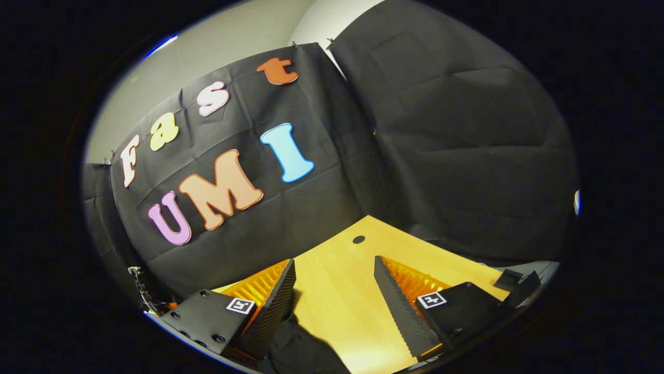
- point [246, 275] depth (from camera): 766 millimetres
